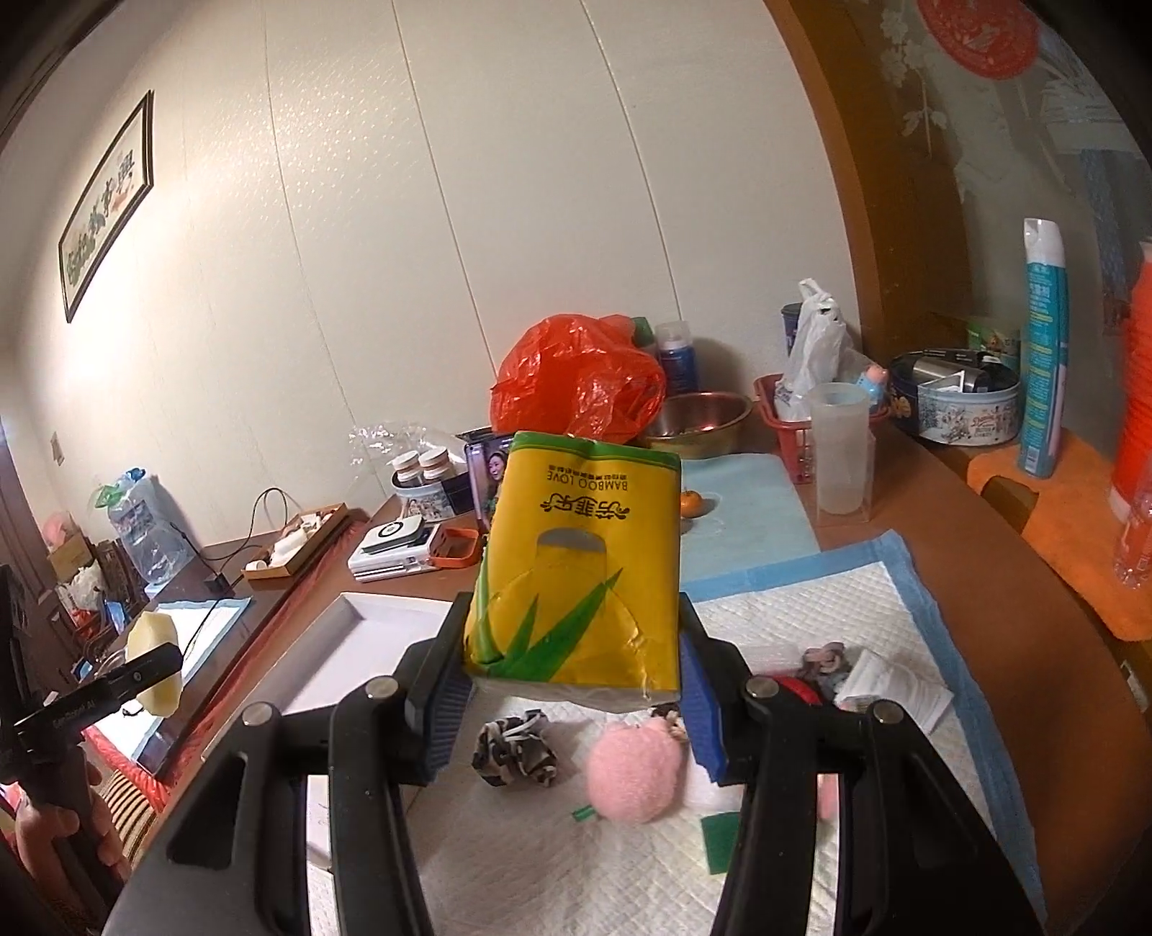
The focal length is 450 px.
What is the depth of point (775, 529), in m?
0.477
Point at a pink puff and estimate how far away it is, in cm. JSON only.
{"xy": [633, 765], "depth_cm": 24.0}
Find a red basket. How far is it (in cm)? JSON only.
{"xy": [793, 433], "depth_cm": 50.0}
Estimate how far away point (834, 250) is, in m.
0.681
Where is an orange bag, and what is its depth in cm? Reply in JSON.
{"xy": [574, 375], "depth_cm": 65.2}
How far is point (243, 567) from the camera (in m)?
0.967
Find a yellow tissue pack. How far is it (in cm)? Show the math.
Location: (577, 586)
Edge pixels: (483, 556), (677, 588)
Apparent size = sqrt((677 - 483)**2 + (588 - 556)**2) = 197 px
True size ~ 4.9 cm
Distance = focal length * true size / apparent size = 450 * 4.9 / 197 = 11.2 cm
